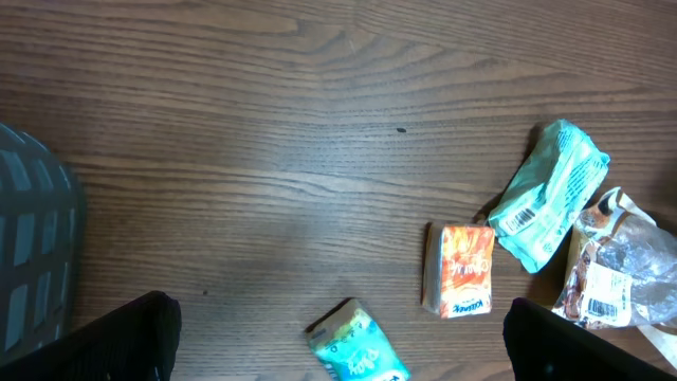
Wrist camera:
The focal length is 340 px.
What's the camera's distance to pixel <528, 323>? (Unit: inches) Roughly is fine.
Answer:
Around 3 inches
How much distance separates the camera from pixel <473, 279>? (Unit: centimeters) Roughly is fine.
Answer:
Around 28 centimeters
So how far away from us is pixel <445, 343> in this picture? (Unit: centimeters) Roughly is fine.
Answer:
Around 31 centimeters
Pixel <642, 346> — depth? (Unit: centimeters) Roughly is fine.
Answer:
Around 36 centimeters
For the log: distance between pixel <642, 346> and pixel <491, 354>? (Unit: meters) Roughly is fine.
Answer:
Around 0.18 meters
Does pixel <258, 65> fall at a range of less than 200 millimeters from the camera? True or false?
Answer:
False
